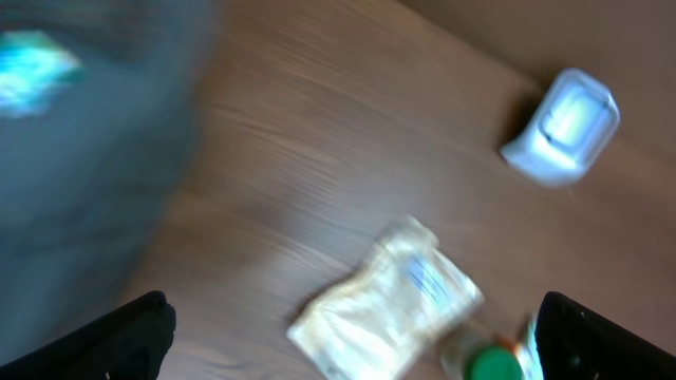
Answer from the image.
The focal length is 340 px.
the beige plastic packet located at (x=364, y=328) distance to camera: 431 mm
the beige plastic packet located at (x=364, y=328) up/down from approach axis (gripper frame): 273 mm down
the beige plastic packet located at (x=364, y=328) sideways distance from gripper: 32 mm to the right
